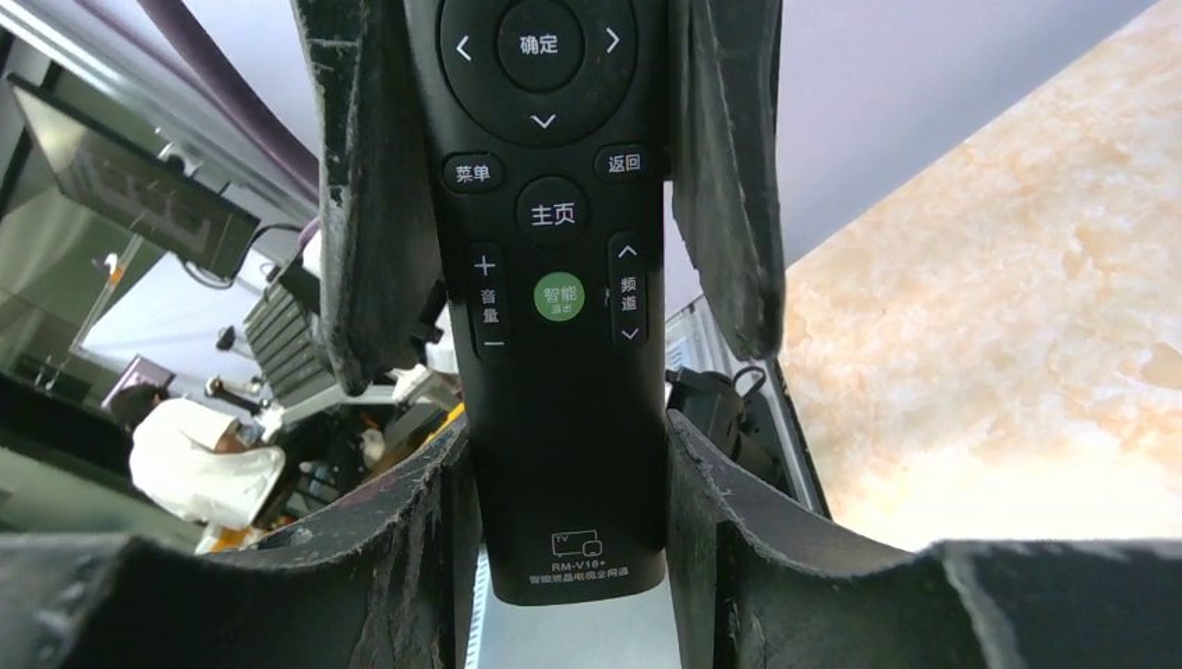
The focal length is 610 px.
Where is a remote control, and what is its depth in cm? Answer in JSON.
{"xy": [540, 75], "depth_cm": 9.4}
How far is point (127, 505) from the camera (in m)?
3.38
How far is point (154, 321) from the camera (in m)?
3.24
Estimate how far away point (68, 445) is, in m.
3.36
